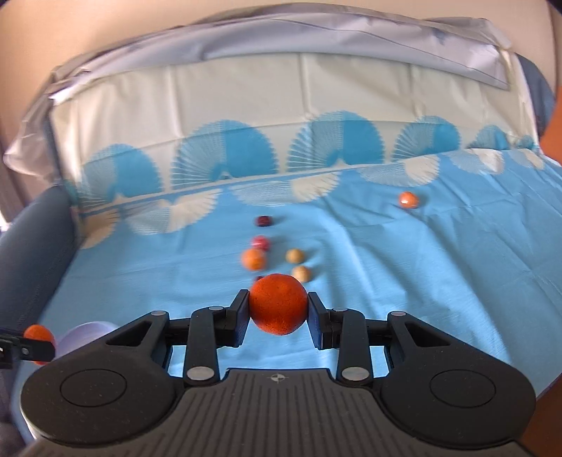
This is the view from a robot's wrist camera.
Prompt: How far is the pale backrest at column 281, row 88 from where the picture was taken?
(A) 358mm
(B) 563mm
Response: B

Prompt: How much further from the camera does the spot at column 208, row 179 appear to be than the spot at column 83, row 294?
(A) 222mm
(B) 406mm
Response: A

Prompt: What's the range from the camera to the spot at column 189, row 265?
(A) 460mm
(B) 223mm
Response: A

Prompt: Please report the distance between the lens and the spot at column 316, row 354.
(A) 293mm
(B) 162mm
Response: A

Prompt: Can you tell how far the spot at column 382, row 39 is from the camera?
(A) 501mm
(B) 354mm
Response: A

